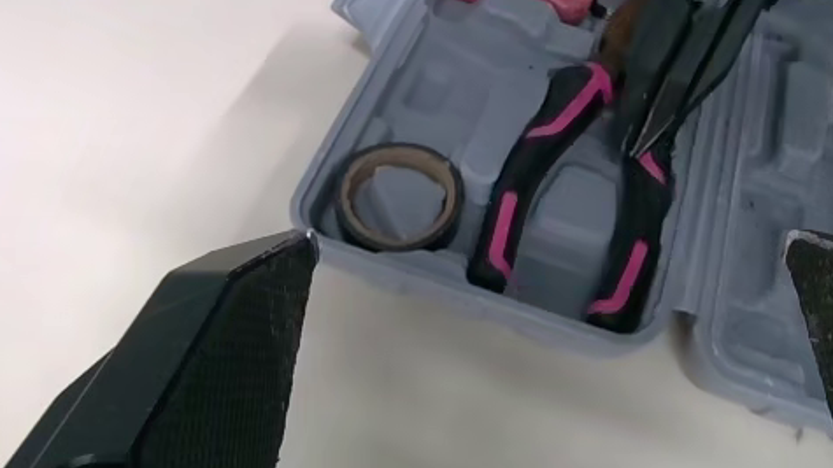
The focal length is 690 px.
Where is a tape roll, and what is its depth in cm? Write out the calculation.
Location: (405, 156)
Edges: (337, 198), (463, 198)
Apparent size = 463 − 337 = 126 px
Real size ≈ 4.1 cm
Distance = focal length × real size ÷ apparent size = 690 × 4.1 ÷ 126 = 22.5 cm
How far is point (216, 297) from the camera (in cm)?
7.0
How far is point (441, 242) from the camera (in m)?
0.223
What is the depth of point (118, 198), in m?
0.231
